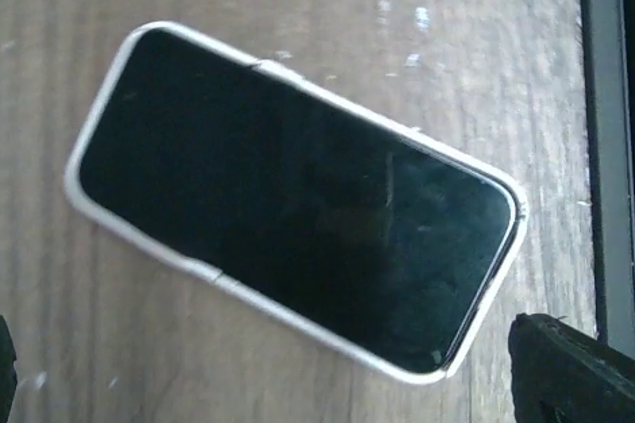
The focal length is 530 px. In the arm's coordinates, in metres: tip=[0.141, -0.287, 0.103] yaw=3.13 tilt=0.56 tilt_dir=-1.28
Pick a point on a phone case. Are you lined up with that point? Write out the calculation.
Phone case: pixel (272, 69)
Where the gripper would land: (305, 280)
Error right in the image ≈ -0.010 m
Error up in the image ≈ 0.073 m
Image right, in the arm's axes = (cos(yaw), sin(yaw)) = (cos(3.13), sin(3.13)) = (-1.000, 0.012)
Image up, in the arm's axes = (-sin(yaw), cos(yaw)) = (-0.012, -1.000)
Move = error right · image right + error up · image up = -0.010 · (-1.000, 0.012) + 0.073 · (-0.012, -1.000) = (0.009, -0.073) m
New position = tip + move = (0.141, -0.287) + (0.009, -0.073) = (0.150, -0.360) m
Distance to move = √(0.009² + (-0.073)²) = 0.074 m
Lined up (within 0.02 m)? 0.074 ≥ 0.02, so no
